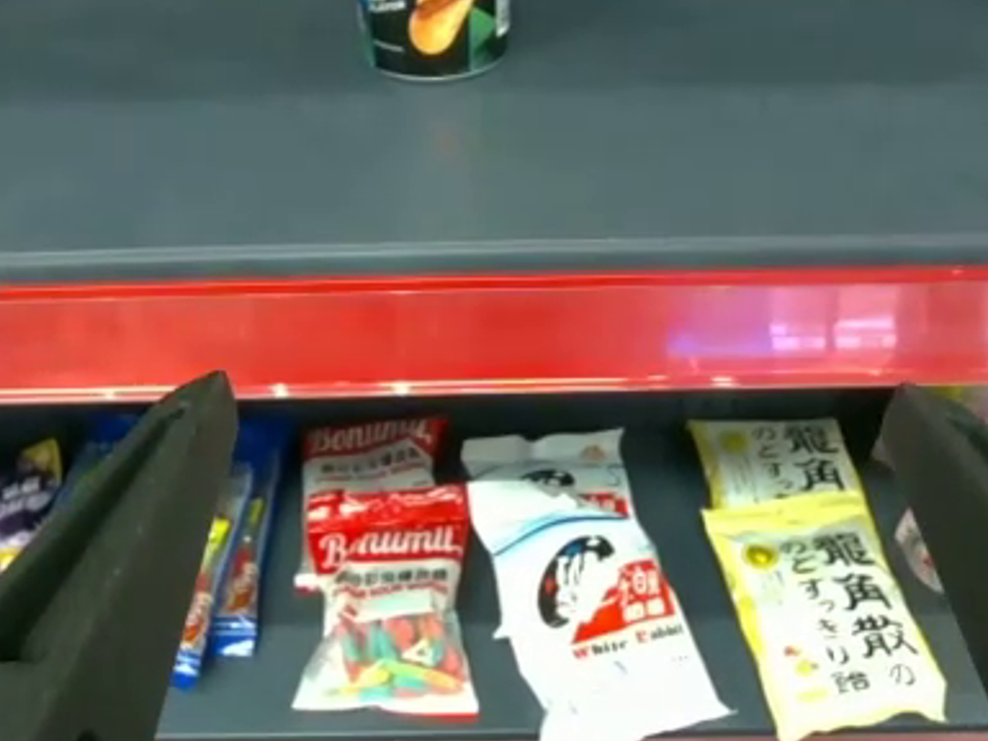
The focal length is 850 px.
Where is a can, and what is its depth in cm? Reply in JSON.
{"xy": [433, 6], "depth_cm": 30.4}
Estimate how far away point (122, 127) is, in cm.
29.9
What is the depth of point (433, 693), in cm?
52.0
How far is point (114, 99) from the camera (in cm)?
31.2
